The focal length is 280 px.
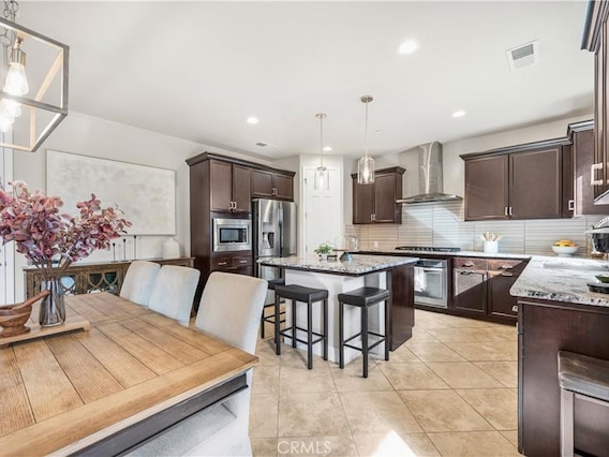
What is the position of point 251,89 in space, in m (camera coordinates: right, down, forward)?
(-0.55, -1.41, 2.84)

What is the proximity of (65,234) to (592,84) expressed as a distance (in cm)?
448

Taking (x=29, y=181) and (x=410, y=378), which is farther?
(x=29, y=181)

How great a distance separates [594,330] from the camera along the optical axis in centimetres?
145

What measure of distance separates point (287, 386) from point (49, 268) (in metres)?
1.80

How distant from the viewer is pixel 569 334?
4.92 ft

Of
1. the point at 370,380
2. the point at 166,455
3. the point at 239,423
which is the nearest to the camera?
the point at 166,455

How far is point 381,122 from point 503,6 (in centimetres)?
194

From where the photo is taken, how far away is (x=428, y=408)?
2026 mm

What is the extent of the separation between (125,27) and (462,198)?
185 inches

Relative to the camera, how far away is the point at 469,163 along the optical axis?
4357mm

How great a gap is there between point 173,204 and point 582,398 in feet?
14.4

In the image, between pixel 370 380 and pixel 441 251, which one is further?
pixel 441 251

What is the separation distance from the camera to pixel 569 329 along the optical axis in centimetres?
150

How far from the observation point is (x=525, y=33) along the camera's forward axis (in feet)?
7.08

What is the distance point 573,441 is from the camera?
129 centimetres

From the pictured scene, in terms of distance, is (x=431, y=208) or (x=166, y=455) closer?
(x=166, y=455)

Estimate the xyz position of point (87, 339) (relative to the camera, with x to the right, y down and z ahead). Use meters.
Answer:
(-0.99, 0.51, 1.24)

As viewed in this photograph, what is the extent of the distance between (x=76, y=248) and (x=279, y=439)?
1.55 metres

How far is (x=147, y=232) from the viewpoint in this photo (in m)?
3.83

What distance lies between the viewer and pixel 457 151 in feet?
15.5

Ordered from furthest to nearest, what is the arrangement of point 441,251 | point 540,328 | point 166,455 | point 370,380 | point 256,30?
1. point 441,251
2. point 370,380
3. point 256,30
4. point 540,328
5. point 166,455

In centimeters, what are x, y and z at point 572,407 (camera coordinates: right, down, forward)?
(114, 76, 127)
